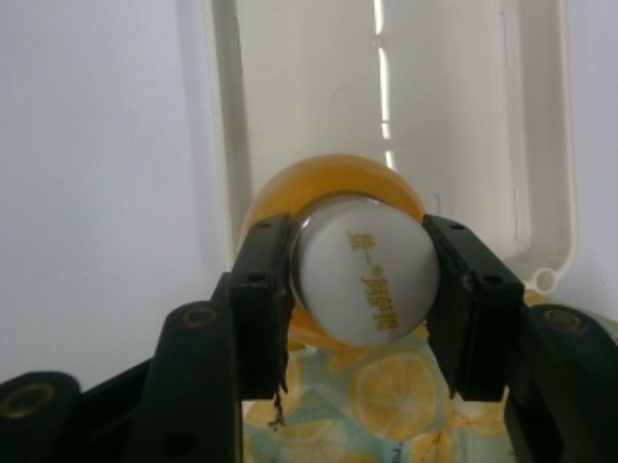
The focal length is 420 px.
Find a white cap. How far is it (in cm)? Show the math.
Position in the image: (367, 269)
Edge pixels: (365, 199), (365, 346)
Apparent size = 346 - 199 = 147 px
True size ≈ 3.2 cm
Distance from the camera = focal length * true size / apparent size = 420 * 3.2 / 147 = 9.1 cm
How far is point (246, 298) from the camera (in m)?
0.076
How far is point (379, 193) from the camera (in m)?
0.128
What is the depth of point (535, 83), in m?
0.266
